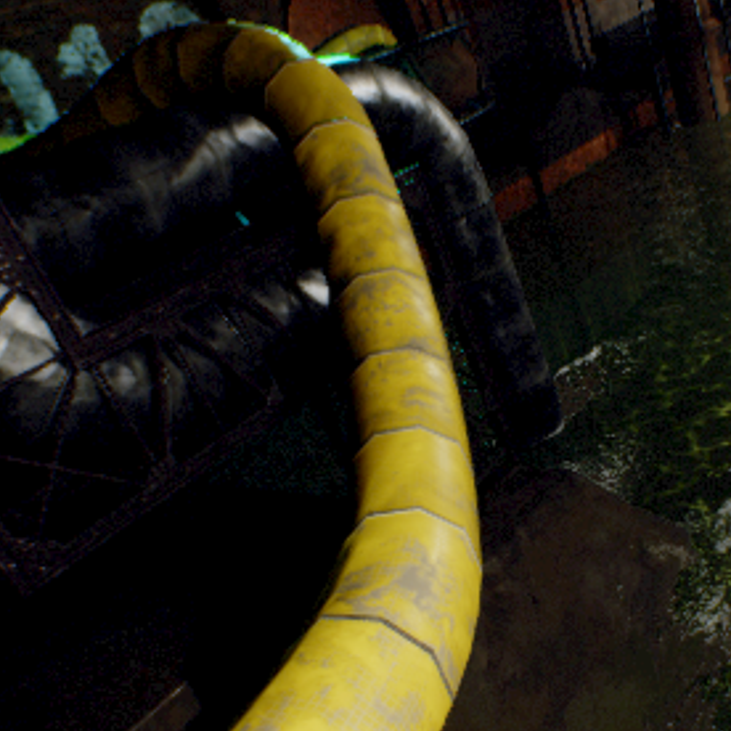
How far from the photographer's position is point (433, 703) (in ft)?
6.15

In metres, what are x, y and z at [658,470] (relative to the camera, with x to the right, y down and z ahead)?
(4.90, 1.75, 13.34)

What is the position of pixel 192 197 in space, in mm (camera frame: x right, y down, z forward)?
(-897, -884, 5063)

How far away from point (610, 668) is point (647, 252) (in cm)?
1702

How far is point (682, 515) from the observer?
473 inches

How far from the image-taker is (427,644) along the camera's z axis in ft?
6.34

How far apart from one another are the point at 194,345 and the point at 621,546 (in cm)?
201

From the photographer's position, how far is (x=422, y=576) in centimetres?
212

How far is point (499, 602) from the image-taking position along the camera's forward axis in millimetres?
2931

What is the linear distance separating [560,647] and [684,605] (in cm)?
49

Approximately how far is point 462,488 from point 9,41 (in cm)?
1171

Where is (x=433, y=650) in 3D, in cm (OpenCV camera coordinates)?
(17, 68, 193)

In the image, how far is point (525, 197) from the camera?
15.9 m

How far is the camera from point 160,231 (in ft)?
16.4

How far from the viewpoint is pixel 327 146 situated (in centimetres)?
396

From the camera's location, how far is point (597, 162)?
56.2 feet

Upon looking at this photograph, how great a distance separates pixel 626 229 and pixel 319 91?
14.9m
